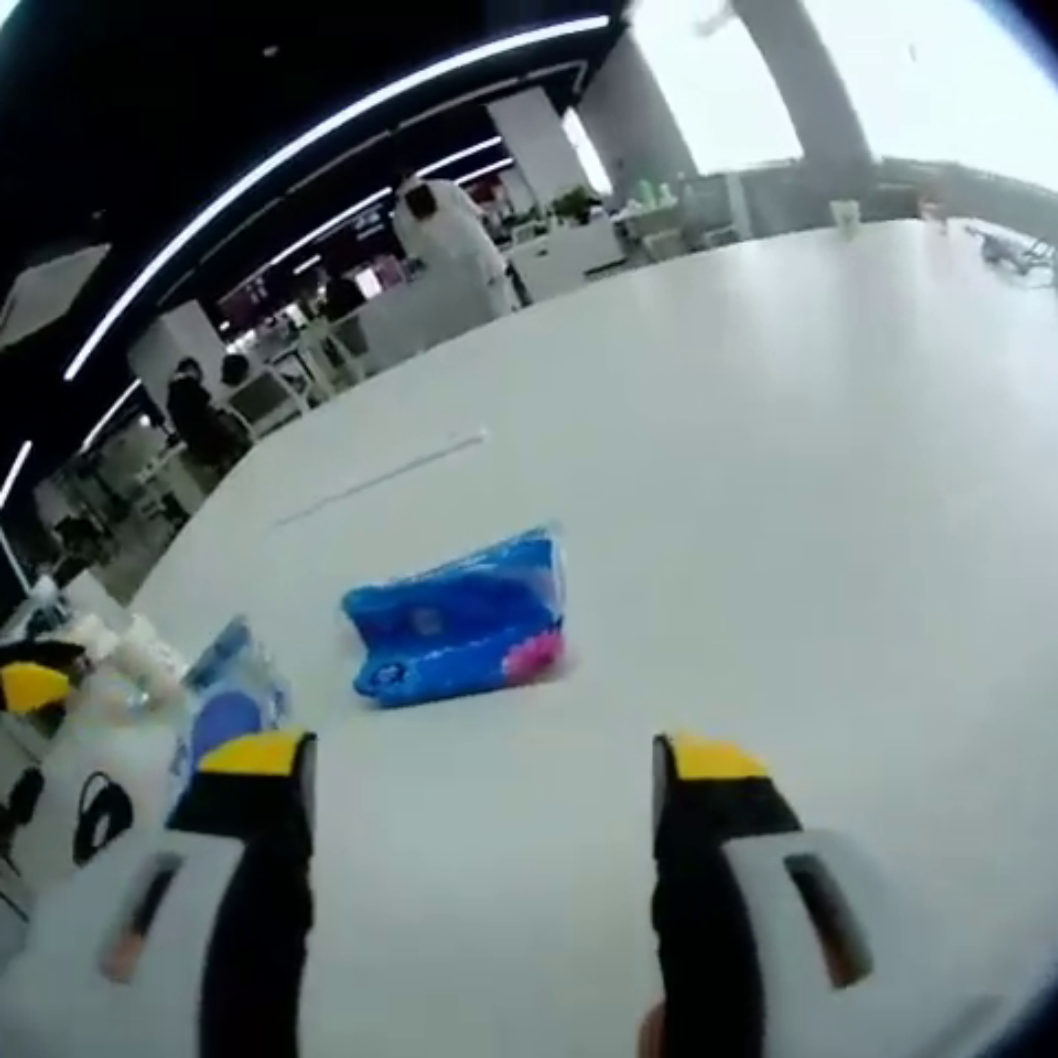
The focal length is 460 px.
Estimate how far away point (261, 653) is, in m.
0.33
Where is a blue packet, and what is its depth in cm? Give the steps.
Position in the image: (470, 627)
Endpoints: (440, 567), (481, 691)
Span in pixels = √((481 - 440)² + (691 - 567)²) = 131 px
True span ≈ 7.5 cm
Depth = focal length · true span / span in pixels = 460 · 7.5 / 131 = 26.3 cm
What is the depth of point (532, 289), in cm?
274.8
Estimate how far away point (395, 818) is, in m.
0.19
